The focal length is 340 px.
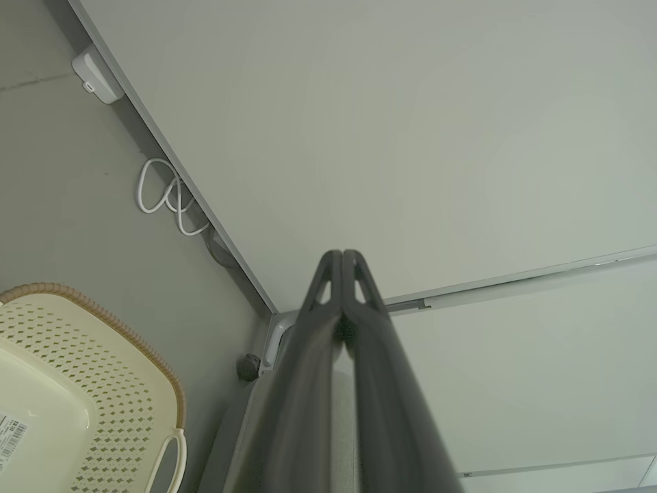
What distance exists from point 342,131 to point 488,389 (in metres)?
0.914

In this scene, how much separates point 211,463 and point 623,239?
1.009 m

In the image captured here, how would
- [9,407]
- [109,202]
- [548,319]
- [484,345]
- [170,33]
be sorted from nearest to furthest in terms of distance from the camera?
[9,407], [170,33], [109,202], [548,319], [484,345]

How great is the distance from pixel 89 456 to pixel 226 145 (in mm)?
552

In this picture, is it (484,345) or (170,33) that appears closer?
(170,33)

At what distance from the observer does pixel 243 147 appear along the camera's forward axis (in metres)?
0.682

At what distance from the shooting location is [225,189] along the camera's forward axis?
2.432 ft

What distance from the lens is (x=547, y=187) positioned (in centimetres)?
65.1

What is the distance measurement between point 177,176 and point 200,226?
129mm

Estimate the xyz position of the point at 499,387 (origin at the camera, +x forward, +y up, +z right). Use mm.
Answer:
(1012, -444, 539)

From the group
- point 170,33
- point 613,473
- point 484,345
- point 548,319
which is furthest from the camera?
point 613,473

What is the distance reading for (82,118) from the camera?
0.622 metres

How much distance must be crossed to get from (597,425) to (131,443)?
1.367 metres

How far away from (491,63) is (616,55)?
21.4cm

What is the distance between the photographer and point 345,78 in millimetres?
584

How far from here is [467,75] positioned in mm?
556

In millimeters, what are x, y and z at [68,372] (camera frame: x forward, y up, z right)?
(445, -164, -337)

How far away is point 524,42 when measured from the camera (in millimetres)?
517

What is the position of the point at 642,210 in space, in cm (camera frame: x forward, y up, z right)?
(65.0, 7.7, 67.4)

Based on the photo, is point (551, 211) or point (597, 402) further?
point (597, 402)

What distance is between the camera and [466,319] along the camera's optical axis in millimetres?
881

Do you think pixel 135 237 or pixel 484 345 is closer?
pixel 135 237

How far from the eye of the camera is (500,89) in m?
0.562
